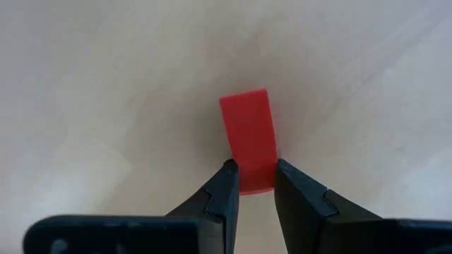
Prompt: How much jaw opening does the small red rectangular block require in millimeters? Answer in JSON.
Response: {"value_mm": 17}

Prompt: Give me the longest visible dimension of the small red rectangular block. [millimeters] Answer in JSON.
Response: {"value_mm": 41}

